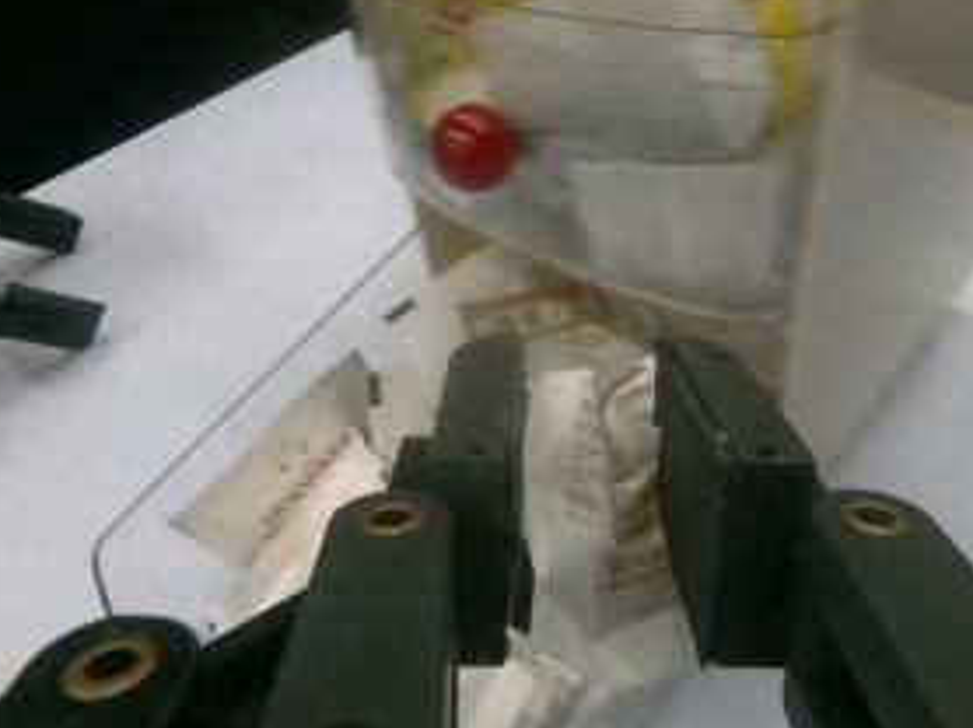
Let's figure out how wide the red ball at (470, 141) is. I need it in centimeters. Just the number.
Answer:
1.6
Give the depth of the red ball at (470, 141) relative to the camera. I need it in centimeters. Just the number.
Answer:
14.5
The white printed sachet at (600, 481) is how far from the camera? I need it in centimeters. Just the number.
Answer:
9.1
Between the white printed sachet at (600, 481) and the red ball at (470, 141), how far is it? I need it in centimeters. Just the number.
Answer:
7.9
